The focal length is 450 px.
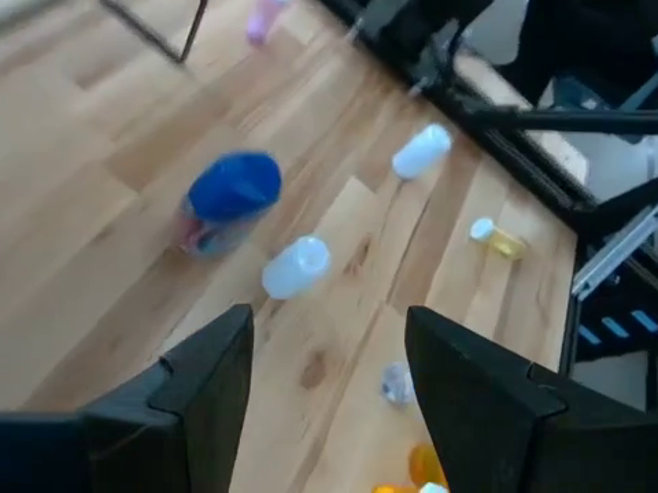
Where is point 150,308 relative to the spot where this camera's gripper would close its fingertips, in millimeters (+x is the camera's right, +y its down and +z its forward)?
(-132, 25, 202)

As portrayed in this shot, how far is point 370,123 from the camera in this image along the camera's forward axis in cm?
52.0

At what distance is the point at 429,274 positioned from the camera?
0.47 m

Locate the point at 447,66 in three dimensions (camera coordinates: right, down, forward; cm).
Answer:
(15.1, -23.1, 58.1)

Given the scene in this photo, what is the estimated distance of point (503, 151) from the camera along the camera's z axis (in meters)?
0.61

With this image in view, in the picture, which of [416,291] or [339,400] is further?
[416,291]

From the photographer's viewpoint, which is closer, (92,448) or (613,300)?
(92,448)

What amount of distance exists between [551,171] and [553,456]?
2.181 ft

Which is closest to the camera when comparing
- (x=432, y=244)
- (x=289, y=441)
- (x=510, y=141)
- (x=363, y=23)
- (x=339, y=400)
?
(x=289, y=441)

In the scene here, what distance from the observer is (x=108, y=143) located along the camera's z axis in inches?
13.59

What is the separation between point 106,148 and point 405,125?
0.35 meters

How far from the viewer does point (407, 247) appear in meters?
0.47

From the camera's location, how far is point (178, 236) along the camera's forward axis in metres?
0.33

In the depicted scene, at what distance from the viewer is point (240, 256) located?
365mm

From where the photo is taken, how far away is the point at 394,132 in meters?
0.54

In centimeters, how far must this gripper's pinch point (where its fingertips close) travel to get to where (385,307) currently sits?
31.8

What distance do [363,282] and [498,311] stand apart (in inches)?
6.95

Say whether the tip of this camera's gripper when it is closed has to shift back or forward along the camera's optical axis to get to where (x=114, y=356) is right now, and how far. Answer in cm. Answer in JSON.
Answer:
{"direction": "forward", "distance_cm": 17.8}

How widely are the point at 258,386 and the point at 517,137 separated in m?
0.50

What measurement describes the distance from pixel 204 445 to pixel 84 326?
26.7 cm

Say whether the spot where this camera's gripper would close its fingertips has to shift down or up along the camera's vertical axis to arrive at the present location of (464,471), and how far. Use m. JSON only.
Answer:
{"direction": "down", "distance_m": 0.021}

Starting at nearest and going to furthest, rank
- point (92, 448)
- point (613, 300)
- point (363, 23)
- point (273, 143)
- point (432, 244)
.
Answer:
point (92, 448), point (273, 143), point (432, 244), point (363, 23), point (613, 300)

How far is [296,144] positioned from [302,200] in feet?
0.21

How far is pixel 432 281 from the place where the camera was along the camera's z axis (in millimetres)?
467

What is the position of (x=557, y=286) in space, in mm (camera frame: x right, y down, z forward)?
(285, 51, 575)

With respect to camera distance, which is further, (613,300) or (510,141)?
(613,300)

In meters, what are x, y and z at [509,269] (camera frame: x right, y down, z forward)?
(0.212, 0.027, 0.540)
